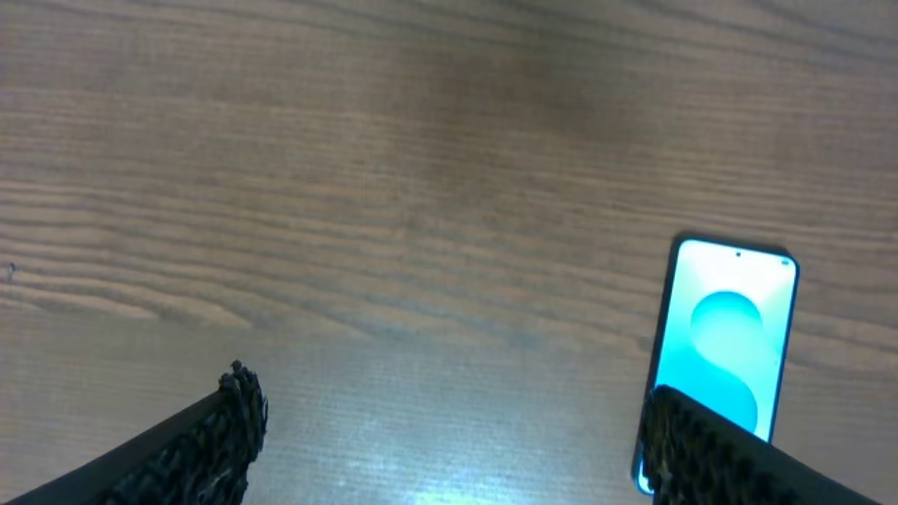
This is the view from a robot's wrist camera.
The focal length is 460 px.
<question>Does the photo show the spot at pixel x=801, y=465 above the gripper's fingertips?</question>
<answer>no</answer>
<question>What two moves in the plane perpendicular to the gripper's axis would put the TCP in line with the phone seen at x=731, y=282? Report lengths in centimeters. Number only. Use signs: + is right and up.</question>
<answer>[17.0, -6.5]</answer>
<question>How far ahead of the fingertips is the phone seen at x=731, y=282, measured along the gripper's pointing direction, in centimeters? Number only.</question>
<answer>16.9</answer>
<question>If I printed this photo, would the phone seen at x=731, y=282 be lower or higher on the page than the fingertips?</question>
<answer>higher</answer>
